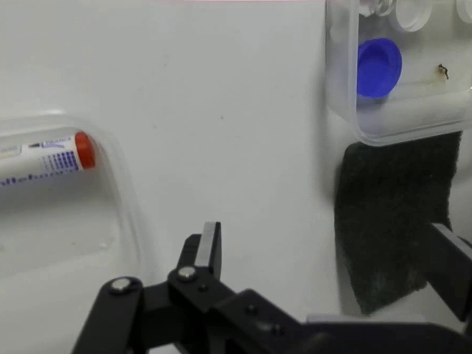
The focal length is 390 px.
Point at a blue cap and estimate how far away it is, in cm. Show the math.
Location: (380, 59)
Endpoints: (378, 97), (380, 39)
Span in pixels = √((380 - 378)² + (97 - 39)²) = 58 px
True span ≈ 3.9 cm
Depth = focal length × true span / span in pixels = 390 × 3.9 / 58 = 26.2 cm
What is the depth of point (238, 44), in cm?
23.8
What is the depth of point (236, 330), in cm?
8.9
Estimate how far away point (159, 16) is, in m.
0.22
